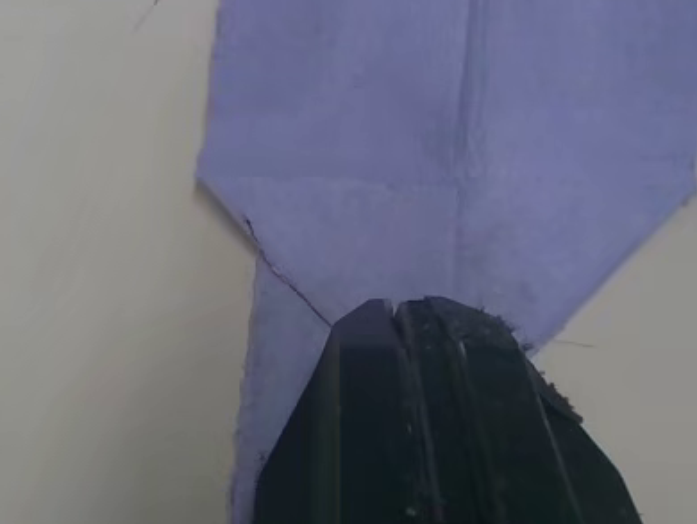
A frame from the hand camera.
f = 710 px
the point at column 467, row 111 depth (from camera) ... 10.9 centimeters.
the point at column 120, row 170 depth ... 11.6 centimeters.
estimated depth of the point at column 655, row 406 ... 9.7 centimeters.
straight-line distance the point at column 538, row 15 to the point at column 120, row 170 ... 7.3 centimeters.
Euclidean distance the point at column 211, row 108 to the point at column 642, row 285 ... 7.0 centimeters.
